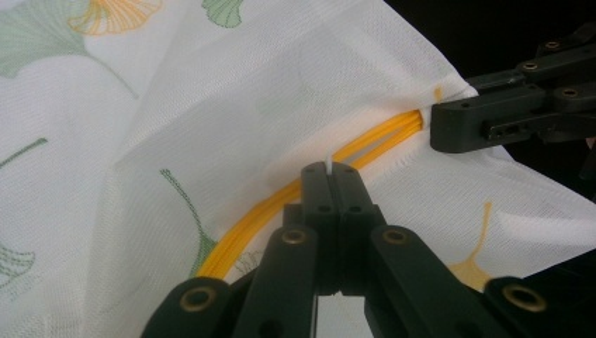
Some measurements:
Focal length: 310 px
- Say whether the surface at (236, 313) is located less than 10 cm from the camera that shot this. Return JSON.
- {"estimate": true}
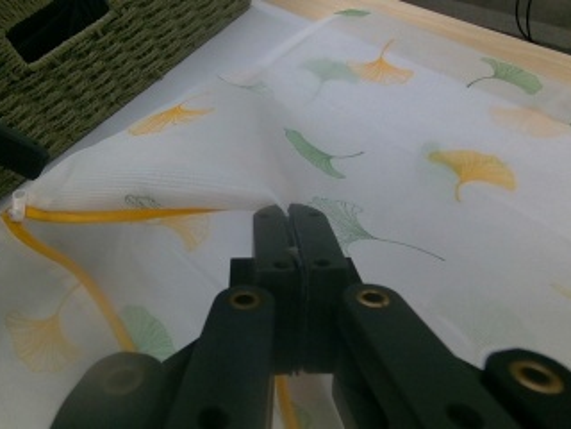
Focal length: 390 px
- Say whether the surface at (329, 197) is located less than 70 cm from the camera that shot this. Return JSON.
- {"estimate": true}
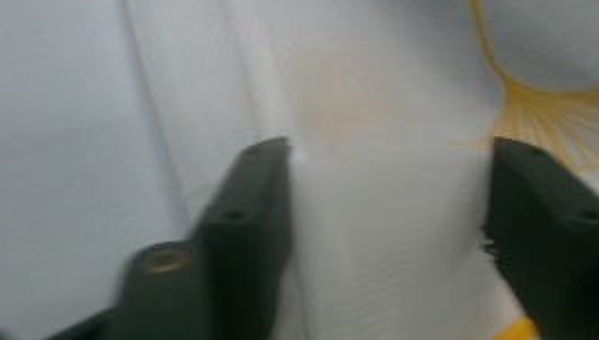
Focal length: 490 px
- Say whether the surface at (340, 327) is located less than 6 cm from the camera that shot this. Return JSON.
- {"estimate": false}
